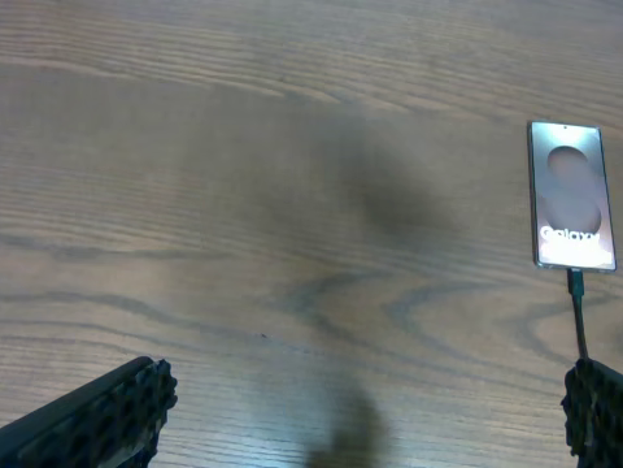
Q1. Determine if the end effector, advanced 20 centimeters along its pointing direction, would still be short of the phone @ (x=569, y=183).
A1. yes

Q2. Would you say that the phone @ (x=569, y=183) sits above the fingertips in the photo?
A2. Yes.

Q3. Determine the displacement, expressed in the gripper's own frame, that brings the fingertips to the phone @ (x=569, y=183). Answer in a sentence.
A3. Go 8.1 inches to the right, 2.8 inches down and 13.4 inches forward.

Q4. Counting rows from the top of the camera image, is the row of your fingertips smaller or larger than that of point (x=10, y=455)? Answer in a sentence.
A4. The row number is smaller for the fingertips.

